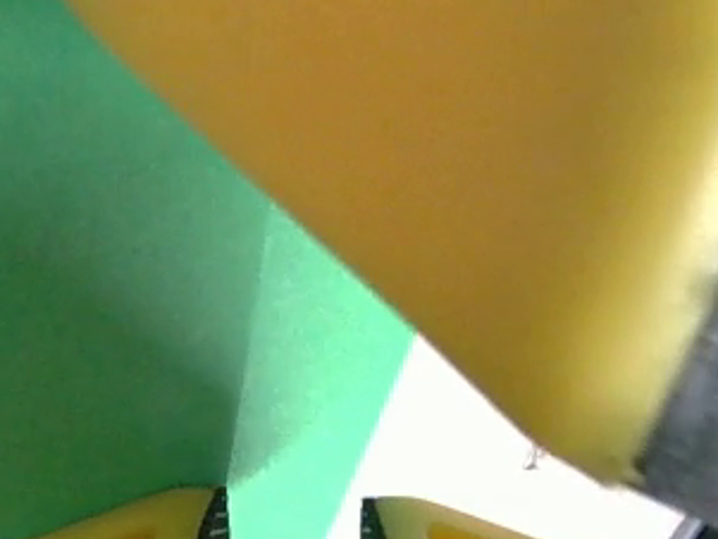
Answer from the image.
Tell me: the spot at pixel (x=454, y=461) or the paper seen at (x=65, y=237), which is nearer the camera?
The paper seen at (x=65, y=237) is nearer.
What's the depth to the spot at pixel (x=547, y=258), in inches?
Close to 1.5 inches.
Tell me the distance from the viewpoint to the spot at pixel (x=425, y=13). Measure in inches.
1.5 inches.
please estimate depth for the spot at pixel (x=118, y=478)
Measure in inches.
Around 3.4 inches.
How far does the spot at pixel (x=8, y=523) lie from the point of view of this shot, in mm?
About 78 millimeters.
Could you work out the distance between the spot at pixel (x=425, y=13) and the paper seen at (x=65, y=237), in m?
roughly 0.041 meters
